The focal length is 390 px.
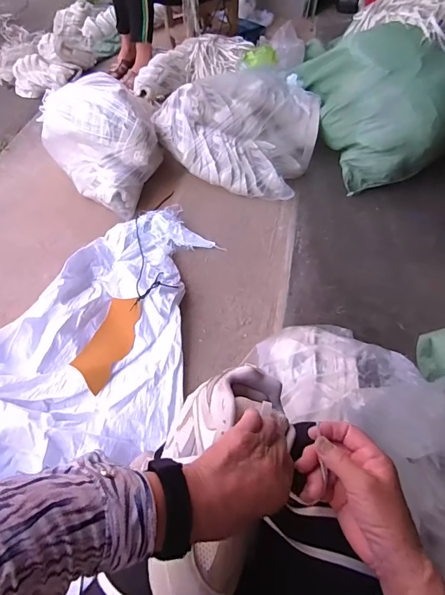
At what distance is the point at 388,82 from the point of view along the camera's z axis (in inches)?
42.17

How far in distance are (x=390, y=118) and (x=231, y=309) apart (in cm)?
71.0

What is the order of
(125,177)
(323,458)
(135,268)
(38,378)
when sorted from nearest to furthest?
(323,458) → (38,378) → (135,268) → (125,177)

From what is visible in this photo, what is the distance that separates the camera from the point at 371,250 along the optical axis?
1182 mm

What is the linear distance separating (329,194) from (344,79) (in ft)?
1.19

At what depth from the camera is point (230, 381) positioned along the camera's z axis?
0.51m

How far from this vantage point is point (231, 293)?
1.09m

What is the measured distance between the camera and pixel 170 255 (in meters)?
1.11

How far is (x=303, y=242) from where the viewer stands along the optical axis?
1176mm

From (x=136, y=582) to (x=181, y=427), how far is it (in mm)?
148

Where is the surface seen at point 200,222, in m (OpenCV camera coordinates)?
(-0.072, -0.244, 1.218)

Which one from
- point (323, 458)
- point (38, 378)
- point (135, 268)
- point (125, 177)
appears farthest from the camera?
point (125, 177)

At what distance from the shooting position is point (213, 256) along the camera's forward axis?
1.15 m

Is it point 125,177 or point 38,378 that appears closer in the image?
point 38,378

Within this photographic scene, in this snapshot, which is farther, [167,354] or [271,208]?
[271,208]

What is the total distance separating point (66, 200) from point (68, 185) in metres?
0.08

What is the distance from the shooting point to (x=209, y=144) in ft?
3.95

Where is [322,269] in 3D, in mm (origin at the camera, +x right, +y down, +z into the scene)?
(276, -86, 1118)

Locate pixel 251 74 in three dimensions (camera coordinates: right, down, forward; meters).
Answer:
(0.103, -0.802, 1.313)

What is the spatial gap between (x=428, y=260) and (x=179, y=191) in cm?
79.0

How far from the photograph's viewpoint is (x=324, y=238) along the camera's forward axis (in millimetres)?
1229

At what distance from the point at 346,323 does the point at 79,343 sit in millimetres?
682

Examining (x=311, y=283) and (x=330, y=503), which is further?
(x=311, y=283)
